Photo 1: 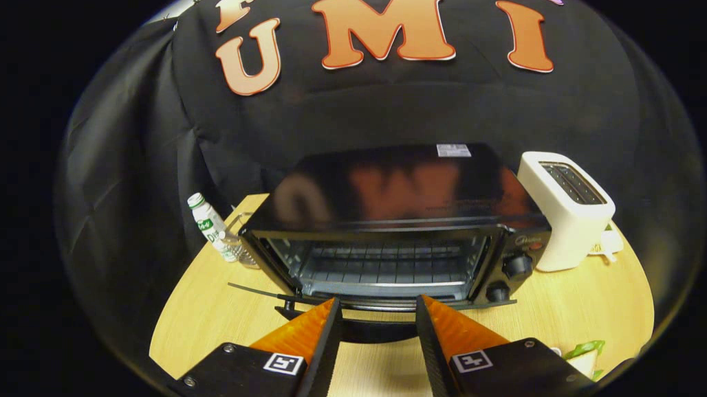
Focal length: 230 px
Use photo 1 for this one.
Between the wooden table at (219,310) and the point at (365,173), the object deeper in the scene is the wooden table at (219,310).
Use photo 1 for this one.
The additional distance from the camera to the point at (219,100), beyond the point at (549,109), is 0.280 m.
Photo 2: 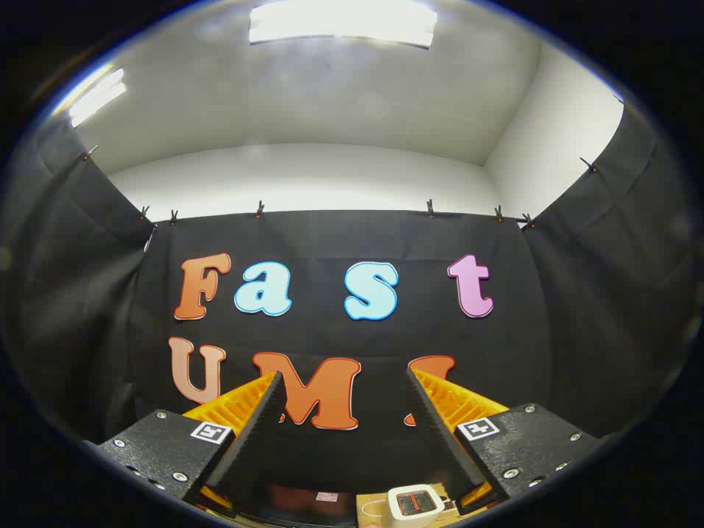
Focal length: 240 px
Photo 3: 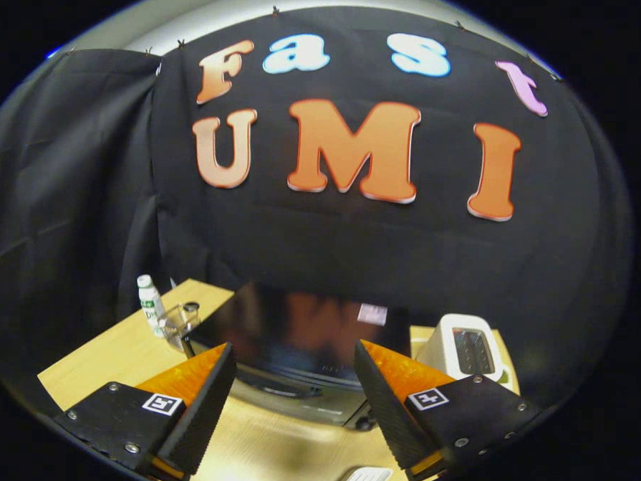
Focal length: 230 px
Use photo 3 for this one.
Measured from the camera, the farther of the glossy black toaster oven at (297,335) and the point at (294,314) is the point at (294,314).
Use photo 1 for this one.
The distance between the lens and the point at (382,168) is 0.265 m.
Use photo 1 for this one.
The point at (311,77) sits 0.550 m from the camera.
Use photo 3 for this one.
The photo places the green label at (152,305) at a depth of 0.391 m.
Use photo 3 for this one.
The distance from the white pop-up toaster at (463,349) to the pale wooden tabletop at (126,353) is 0.694 m.
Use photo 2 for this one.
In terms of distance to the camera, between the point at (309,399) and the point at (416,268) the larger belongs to the point at (416,268).
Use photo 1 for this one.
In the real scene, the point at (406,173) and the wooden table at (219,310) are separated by 0.422 m, point to point.
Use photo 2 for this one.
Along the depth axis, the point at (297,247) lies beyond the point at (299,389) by 0.278 m.
